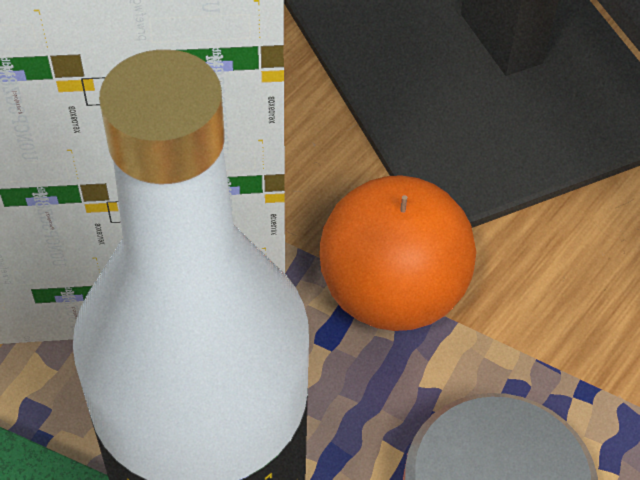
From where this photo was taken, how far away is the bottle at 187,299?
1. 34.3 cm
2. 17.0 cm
1. 34.3 cm
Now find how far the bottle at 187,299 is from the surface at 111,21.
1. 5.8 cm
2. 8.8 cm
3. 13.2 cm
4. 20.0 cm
3. 13.2 cm
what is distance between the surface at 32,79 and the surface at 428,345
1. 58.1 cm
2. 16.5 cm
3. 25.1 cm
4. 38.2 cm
3. 25.1 cm
